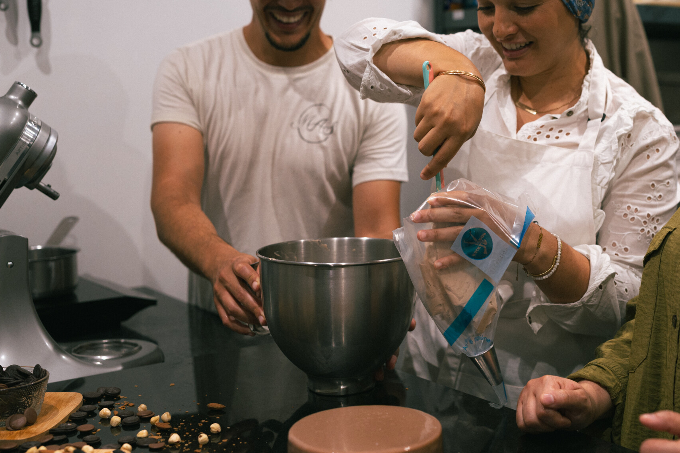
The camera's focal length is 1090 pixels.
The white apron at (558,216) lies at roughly 173.3 centimetres from the camera.
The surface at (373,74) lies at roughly 172.5 centimetres from the camera.
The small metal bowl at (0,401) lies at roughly 129.8 centimetres from the camera.
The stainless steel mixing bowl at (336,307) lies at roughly 136.7 centimetres from the camera.
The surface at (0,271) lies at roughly 155.2 centimetres from the camera.
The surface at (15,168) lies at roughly 153.0 centimetres from the camera.
